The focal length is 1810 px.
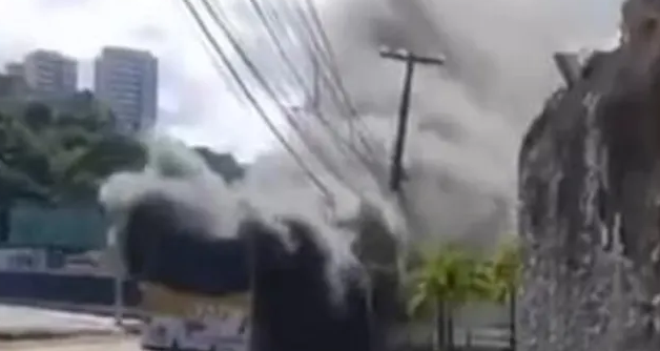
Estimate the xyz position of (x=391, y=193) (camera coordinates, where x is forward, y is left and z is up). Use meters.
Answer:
(31.95, -1.09, -0.33)

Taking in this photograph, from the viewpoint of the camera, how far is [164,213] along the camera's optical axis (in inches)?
1009

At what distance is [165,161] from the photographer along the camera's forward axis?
95.9 ft

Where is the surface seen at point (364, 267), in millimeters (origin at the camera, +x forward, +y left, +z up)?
(26911, -509, -1369)

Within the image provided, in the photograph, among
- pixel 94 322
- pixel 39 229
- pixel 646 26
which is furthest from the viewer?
pixel 39 229

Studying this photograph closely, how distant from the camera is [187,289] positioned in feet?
84.0

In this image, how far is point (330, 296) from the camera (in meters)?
25.9

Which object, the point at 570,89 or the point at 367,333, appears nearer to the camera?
the point at 570,89

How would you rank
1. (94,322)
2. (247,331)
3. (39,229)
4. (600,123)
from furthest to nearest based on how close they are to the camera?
(39,229) → (94,322) → (247,331) → (600,123)

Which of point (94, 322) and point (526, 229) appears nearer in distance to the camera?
point (526, 229)

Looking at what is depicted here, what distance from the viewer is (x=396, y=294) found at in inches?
1104

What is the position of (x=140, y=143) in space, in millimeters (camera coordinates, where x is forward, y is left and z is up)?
(43082, 4511, 763)

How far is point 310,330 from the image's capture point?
26491 mm

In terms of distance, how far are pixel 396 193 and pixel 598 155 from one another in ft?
89.4

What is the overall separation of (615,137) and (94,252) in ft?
192

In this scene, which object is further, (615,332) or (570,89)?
(570,89)

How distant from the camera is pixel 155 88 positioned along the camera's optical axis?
51.4 meters

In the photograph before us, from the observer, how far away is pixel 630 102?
4.27 m

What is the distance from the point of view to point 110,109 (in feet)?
202

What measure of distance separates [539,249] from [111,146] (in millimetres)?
52844

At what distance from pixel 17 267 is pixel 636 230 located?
208 ft

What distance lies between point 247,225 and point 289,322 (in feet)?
5.85

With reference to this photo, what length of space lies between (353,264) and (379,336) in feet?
5.35
